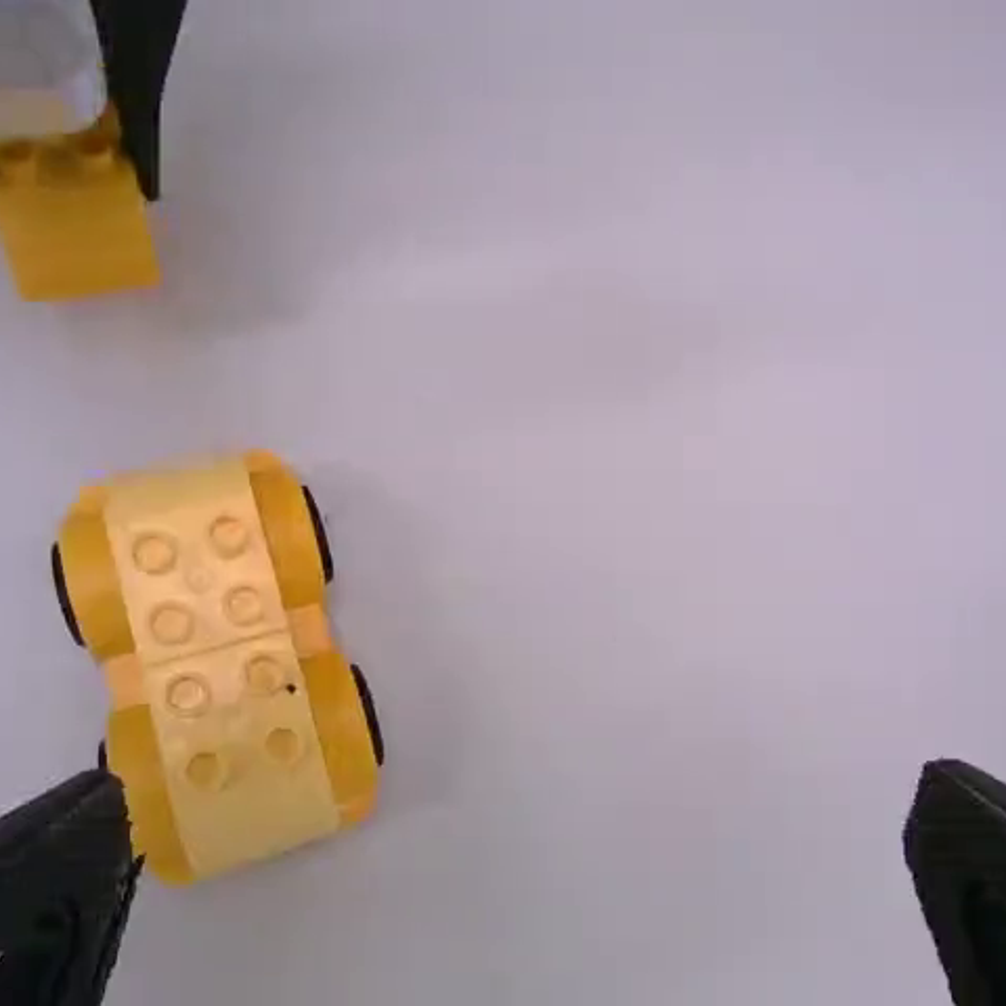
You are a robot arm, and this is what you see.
Query: With the camera at the origin and axes x right, y down, z forward, what are the coordinates of the yellow car in inches?
Result: -2.8, 0.5, 7.1
Query: In the camera's frame, with x right, y down, z forward, what is the (x, y, z) position of the wheel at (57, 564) in inches?
Result: -4.1, 0.5, 7.3
